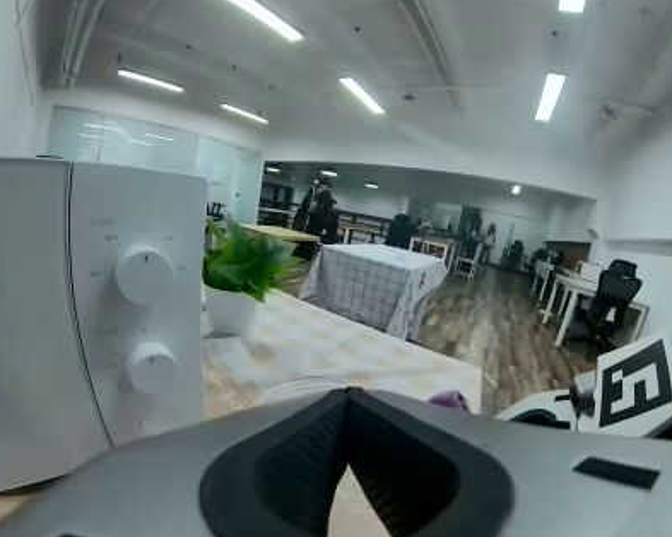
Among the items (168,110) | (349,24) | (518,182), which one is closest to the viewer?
(349,24)

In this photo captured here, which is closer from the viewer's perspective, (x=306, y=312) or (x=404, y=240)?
(x=306, y=312)

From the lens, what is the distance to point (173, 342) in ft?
0.63

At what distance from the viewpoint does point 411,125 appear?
4.47 meters

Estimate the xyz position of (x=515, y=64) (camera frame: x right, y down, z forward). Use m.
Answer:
(2.319, -2.655, 2.387)

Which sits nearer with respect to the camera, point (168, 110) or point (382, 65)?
point (382, 65)

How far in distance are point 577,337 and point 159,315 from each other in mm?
4065

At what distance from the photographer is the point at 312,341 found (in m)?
0.48

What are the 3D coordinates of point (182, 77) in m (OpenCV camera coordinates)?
(-3.095, -3.798, 4.015)

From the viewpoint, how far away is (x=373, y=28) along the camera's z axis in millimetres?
2651

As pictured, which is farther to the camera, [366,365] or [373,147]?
[373,147]

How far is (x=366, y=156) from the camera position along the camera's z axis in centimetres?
496.6

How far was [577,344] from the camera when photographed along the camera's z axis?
8.187ft

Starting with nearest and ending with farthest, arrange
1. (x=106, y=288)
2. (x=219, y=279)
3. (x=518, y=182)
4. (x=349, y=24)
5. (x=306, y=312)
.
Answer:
1. (x=106, y=288)
2. (x=219, y=279)
3. (x=306, y=312)
4. (x=349, y=24)
5. (x=518, y=182)

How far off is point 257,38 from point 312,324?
15.438 feet

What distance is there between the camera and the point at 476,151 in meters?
4.06

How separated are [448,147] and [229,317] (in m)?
5.02

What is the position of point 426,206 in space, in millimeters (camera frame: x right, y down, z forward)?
(1907, -1317, 5177)

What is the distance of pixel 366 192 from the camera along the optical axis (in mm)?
5539

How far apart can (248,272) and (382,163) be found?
5.04m

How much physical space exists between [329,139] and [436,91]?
2425mm

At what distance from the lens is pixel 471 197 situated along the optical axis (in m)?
4.93

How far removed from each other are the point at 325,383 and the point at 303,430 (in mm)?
304
